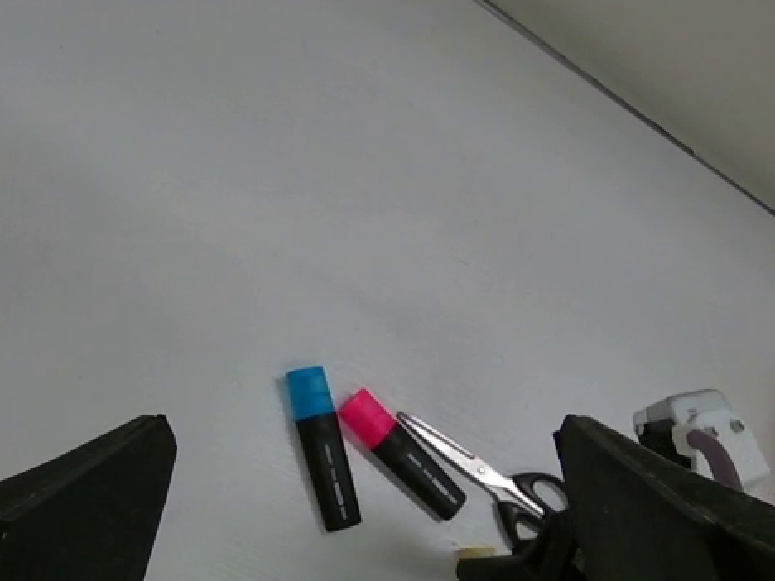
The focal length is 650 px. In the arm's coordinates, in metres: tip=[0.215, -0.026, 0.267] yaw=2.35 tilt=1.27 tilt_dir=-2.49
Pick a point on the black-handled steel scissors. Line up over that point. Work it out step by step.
Black-handled steel scissors: at (520, 505)
Where the gripper would land: (208, 533)
Error right in the picture ≈ 0.216 m
Error up in the picture ≈ 0.027 m
Picture right, in the arm's axes = (cos(yaw), sin(yaw)) = (cos(2.35), sin(2.35)) = (-0.703, 0.711)
Picture up, in the arm's axes = (-sin(yaw), cos(yaw)) = (-0.711, -0.703)
Move = error right × picture right + error up × picture up = 0.216 × (-0.703, 0.711) + 0.027 × (-0.711, -0.703) = (-0.171, 0.135) m
Goal = tip + move = (0.215, -0.026) + (-0.171, 0.135) = (0.044, 0.109) m
Length of the move = √((-0.171)² + 0.135²) = 0.218 m
Already lined up (within 0.02 m)? 0.218 ≥ 0.02, so no
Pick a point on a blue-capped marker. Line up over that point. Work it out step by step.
Blue-capped marker: at (307, 383)
Where the gripper would land: (208, 533)
Error right in the picture ≈ 0.052 m
Error up in the picture ≈ 0.094 m
Picture right, in the arm's axes = (cos(yaw), sin(yaw)) = (cos(2.35), sin(2.35)) = (-0.703, 0.711)
Picture up, in the arm's axes = (-sin(yaw), cos(yaw)) = (-0.711, -0.703)
Move = error right × picture right + error up × picture up = 0.052 × (-0.703, 0.711) + 0.094 × (-0.711, -0.703) = (-0.103, -0.029) m
Goal = tip + move = (0.215, -0.026) + (-0.103, -0.029) = (0.112, -0.055) m
Length of the move = √((-0.103)² + (-0.029)²) = 0.107 m
Already lined up (within 0.02 m)? 0.107 ≥ 0.02, so no
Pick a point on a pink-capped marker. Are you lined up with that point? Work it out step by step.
Pink-capped marker: at (365, 416)
Where the gripper would land: (208, 533)
Error right in the picture ≈ 0.091 m
Error up in the picture ≈ 0.076 m
Picture right, in the arm's axes = (cos(yaw), sin(yaw)) = (cos(2.35), sin(2.35)) = (-0.703, 0.711)
Picture up, in the arm's axes = (-sin(yaw), cos(yaw)) = (-0.711, -0.703)
Move = error right × picture right + error up × picture up = 0.091 × (-0.703, 0.711) + 0.076 × (-0.711, -0.703) = (-0.118, 0.011) m
Goal = tip + move = (0.215, -0.026) + (-0.118, 0.011) = (0.097, -0.015) m
Length of the move = √((-0.118)² + 0.011²) = 0.119 m
Lined up (within 0.02 m)? 0.119 ≥ 0.02, so no
